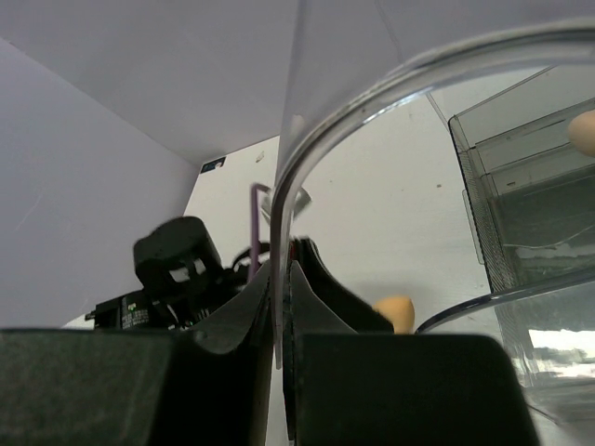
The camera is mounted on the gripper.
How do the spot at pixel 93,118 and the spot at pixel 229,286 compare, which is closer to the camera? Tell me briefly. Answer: It's the spot at pixel 229,286.
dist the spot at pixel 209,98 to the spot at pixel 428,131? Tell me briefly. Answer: Around 0.488 m.
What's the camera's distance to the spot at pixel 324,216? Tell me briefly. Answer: I'd estimate 0.637 m.
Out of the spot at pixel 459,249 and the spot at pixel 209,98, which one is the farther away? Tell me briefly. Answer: The spot at pixel 209,98.
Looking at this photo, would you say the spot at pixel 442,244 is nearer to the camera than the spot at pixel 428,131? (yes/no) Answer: yes
